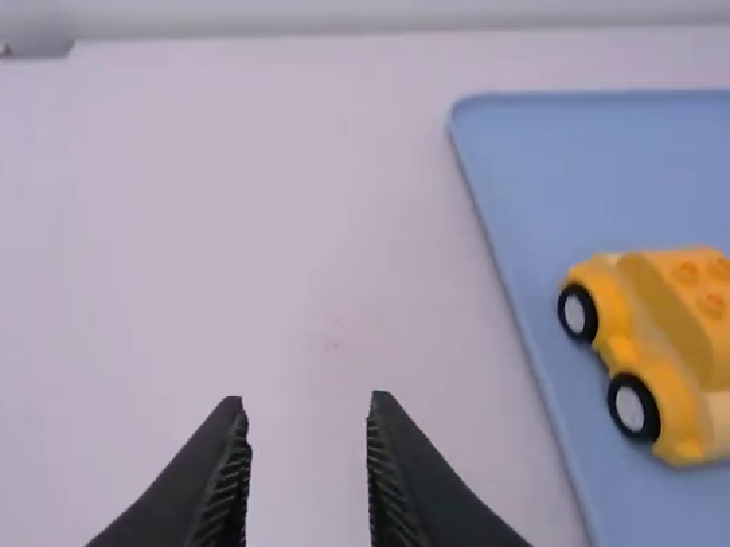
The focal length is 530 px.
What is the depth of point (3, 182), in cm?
35.8
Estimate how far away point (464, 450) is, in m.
0.225
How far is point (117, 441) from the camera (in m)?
0.231
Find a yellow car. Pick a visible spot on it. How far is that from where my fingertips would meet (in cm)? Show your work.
Where the fingertips would meet: at (309, 424), depth ≈ 9.5 cm
Yellow car: at (660, 352), depth ≈ 21.3 cm
Ahead = object depth − fingertip depth = 21.3 − 9.5 = 11.8 cm
Right of the fingertips ≈ 14.4 cm
Down from the fingertips ≈ 1.5 cm
Straight-line distance = √(ahead² + right² + down²) = √(11.8² + 14.4² + 1.5²) = 18.7 cm
